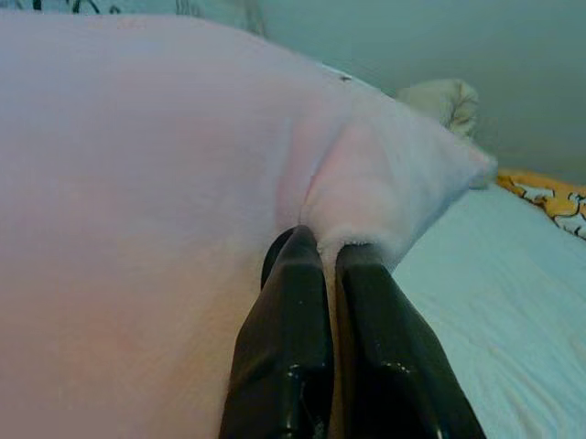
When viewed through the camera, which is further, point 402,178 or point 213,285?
point 402,178

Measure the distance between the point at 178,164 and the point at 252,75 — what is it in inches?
1.80

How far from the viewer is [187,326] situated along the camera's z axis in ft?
0.294

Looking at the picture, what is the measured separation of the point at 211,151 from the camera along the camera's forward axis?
0.124 meters

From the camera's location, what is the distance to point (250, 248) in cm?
10.9

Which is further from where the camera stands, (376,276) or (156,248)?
(156,248)

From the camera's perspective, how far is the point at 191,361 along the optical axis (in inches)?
3.22

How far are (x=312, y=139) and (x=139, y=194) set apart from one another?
5.8 cm

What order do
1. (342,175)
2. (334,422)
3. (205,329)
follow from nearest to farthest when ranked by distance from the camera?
(334,422)
(205,329)
(342,175)

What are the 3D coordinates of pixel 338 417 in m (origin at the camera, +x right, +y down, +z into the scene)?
(0.008, 0.036, 0.067)

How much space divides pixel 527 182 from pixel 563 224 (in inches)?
7.48

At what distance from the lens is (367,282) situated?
0.071 metres

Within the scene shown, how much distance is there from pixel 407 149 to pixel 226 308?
8.7 cm

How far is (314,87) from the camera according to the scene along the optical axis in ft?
0.463

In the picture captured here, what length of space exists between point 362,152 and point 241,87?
0.051 metres

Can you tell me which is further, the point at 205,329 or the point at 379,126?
the point at 379,126

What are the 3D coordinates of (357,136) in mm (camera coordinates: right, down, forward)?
(22, -27, 126)

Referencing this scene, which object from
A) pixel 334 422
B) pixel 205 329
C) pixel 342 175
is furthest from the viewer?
pixel 342 175

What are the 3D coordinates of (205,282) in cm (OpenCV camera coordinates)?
(-2.4, 1.8, 10.0)

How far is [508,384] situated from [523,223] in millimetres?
550

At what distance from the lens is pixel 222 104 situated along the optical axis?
0.130 metres

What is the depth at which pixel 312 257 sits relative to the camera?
0.256 feet

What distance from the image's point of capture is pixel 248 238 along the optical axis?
11.2cm
